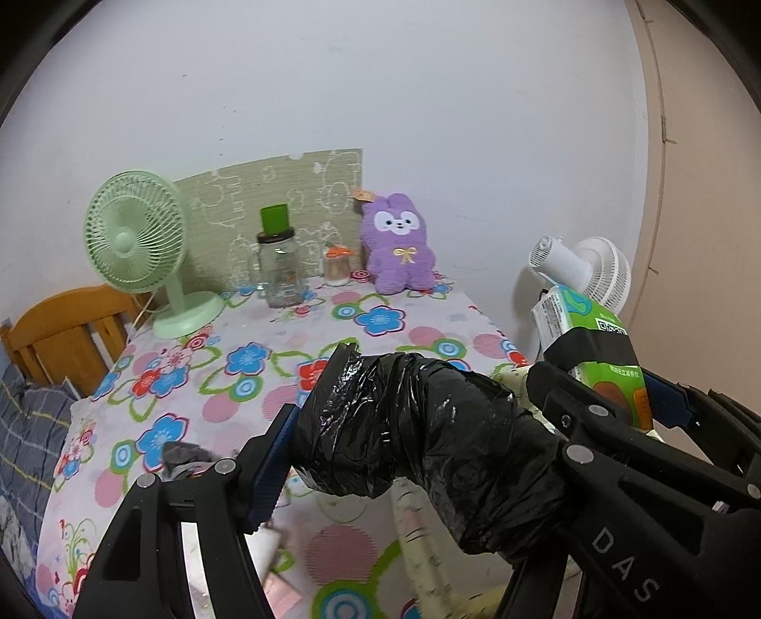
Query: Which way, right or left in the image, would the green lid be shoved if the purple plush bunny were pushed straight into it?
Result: Left.
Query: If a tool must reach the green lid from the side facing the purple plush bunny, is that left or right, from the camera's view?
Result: Right.
